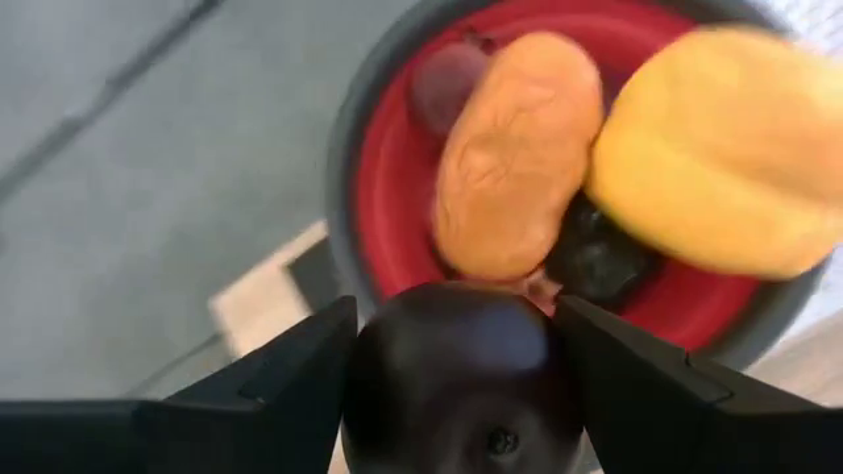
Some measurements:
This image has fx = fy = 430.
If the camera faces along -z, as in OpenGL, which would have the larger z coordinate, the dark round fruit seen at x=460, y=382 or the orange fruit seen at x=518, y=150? the dark round fruit
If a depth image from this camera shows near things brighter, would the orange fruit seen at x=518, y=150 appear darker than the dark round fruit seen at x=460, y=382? yes
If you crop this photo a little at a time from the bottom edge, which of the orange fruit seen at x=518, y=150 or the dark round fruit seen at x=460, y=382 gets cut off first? the dark round fruit
